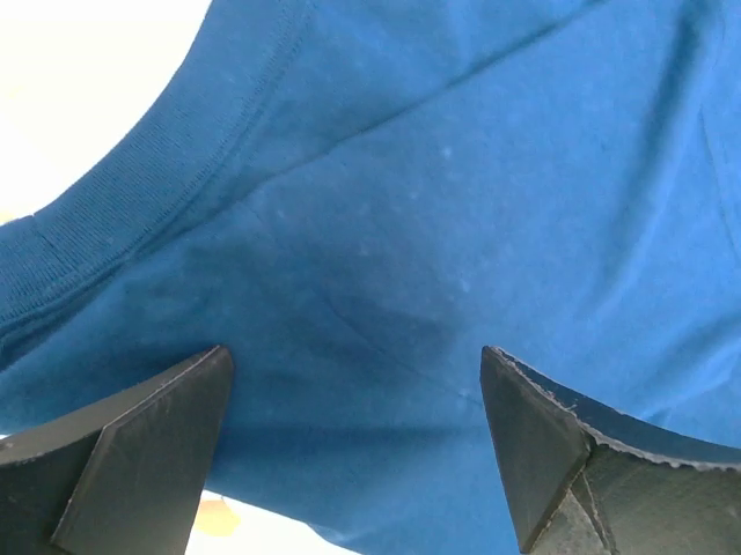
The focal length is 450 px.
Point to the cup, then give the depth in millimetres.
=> no cup in view
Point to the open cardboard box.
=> no open cardboard box visible
